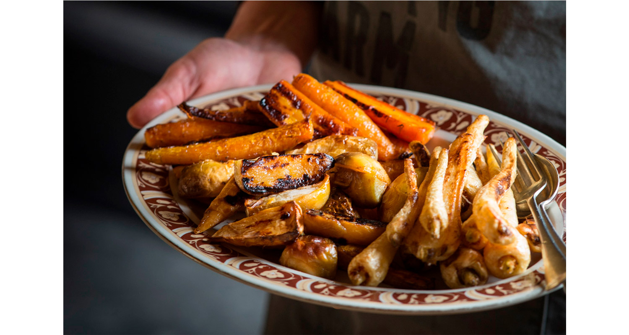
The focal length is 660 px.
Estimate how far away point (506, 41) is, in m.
0.647
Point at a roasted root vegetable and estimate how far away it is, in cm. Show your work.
Location: (236, 146)
Edges: (149, 160), (313, 132)
Apparent span = √((313 - 149)² + (160 - 132)²) = 166 px
Real span ≈ 12.8 cm
Distance from the camera = focal length · real span / apparent span = 660 · 12.8 / 166 = 50.9 cm
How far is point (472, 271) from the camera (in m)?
0.403
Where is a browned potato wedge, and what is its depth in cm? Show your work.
Location: (280, 172)
Edges: (236, 179), (333, 163)
Apparent span = √((333 - 236)² + (179 - 163)²) = 98 px
Real span ≈ 6.8 cm
Distance from the camera = focal length · real span / apparent span = 660 · 6.8 / 98 = 45.8 cm
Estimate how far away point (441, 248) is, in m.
0.399
